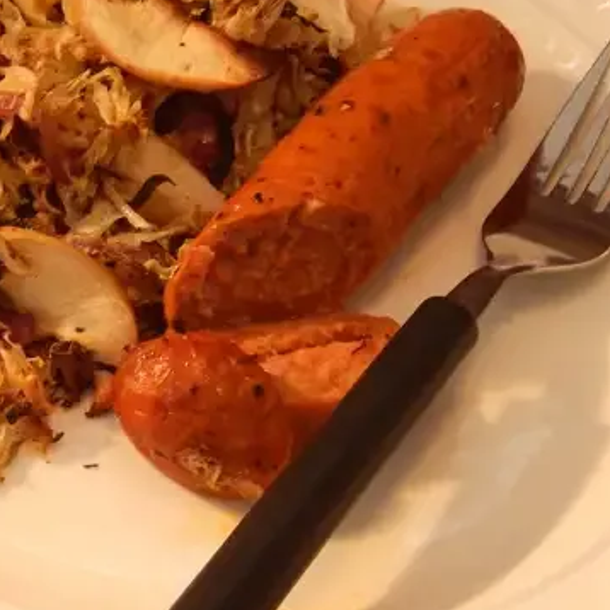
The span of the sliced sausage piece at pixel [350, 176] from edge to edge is 0.032 meters.
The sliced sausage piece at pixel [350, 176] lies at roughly 0.422 meters from the camera.
